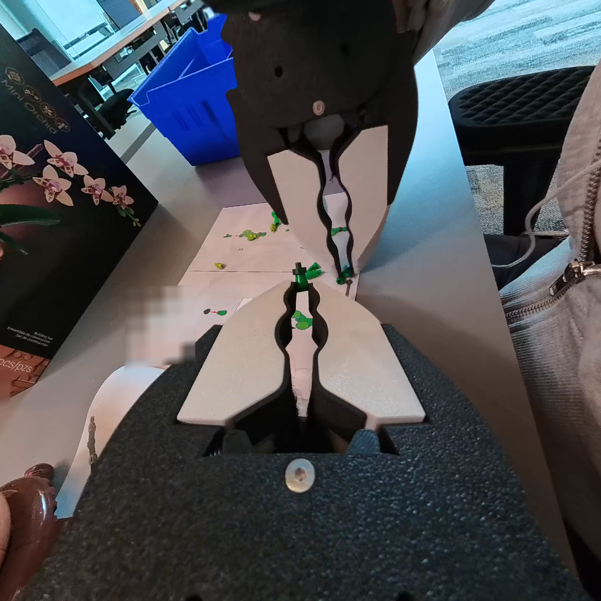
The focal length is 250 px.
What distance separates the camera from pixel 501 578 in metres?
0.04

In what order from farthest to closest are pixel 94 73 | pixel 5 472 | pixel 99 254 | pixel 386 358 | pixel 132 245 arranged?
1. pixel 94 73
2. pixel 132 245
3. pixel 99 254
4. pixel 5 472
5. pixel 386 358

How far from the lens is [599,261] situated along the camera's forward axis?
12.6cm

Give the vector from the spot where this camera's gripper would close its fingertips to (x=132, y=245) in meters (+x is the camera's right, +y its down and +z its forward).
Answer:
(-0.217, -0.062, 0.181)

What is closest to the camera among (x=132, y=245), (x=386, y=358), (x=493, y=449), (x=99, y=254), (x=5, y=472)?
(x=493, y=449)

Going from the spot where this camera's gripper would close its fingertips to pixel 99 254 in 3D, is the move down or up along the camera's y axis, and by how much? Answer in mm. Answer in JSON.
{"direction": "up", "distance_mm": 44}

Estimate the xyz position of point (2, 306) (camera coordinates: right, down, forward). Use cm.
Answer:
(-25.9, 0.5, 21.9)

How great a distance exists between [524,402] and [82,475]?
267 mm

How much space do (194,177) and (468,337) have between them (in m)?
0.40

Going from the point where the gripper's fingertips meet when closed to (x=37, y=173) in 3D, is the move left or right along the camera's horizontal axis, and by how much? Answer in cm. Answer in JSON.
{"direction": "left", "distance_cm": 25.0}

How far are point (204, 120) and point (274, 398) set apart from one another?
1.232 ft

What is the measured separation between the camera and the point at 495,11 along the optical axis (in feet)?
6.10

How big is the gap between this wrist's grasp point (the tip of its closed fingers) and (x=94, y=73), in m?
2.68

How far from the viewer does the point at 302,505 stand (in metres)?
0.05

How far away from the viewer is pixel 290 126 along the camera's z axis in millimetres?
130

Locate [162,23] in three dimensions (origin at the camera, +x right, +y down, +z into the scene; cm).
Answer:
(-118.3, -238.0, 216.8)

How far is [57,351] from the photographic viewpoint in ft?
0.84

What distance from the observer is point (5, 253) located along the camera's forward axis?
22.0 centimetres

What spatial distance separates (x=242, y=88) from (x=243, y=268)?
0.449ft

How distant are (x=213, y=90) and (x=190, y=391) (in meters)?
0.35

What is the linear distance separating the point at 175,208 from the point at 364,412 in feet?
1.21

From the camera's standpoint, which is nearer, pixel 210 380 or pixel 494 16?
pixel 210 380

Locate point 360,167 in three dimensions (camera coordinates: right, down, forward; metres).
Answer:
(0.033, -0.073, 0.139)

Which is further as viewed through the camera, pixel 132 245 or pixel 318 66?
pixel 132 245

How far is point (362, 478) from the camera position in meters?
0.05

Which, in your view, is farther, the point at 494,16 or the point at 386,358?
the point at 494,16

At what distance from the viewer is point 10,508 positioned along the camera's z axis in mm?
144
